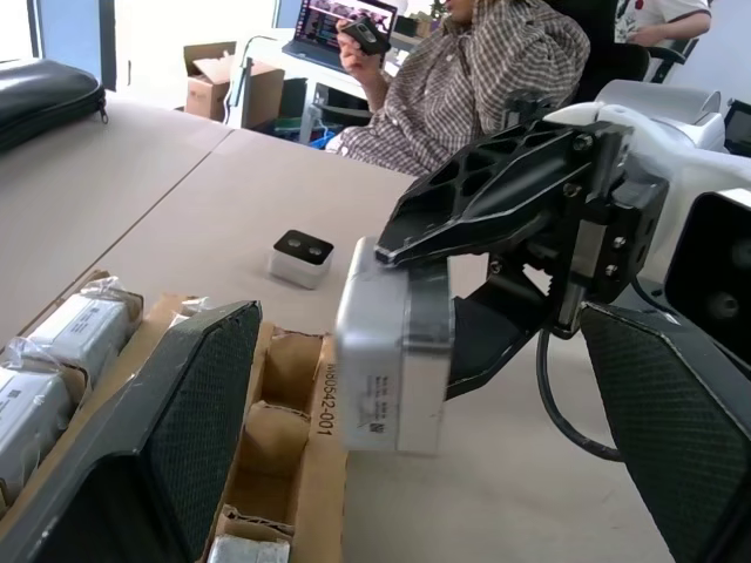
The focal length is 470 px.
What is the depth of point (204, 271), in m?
0.324
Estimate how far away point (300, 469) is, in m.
0.180
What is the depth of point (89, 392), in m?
0.177
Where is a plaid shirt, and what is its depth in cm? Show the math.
Position in the image: (447, 96)
Edge pixels: (338, 147), (574, 22)
Apparent span = √((574 − 338)² + (147 − 22)²) = 267 px
Actual span ≈ 48.9 cm
Distance from the camera = focal length × actual span / apparent span = 470 × 48.9 / 267 = 86.1 cm
